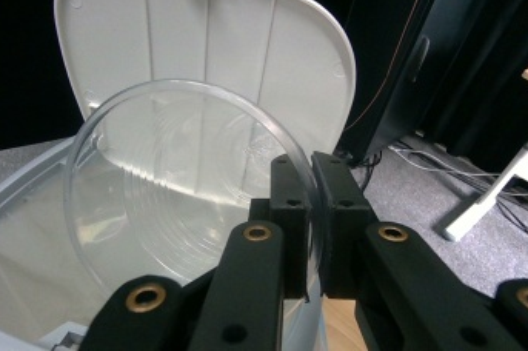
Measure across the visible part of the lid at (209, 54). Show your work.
True span ≈ 16.6 cm
Endpoints: (59, 31), (355, 78)
Span in the image = √((355 − 59)² + (78 − 31)²) = 300 px
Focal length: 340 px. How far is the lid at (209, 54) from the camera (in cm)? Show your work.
Distance from the camera = focal length × true span ÷ span in the image = 340 × 16.6 ÷ 300 = 18.8 cm
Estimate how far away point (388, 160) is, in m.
1.899
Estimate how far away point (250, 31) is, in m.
0.168
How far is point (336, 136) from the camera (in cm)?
19.2
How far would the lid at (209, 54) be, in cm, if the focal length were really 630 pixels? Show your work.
Distance from the camera = focal length × true span ÷ span in the image = 630 × 16.6 ÷ 300 = 34.9 cm
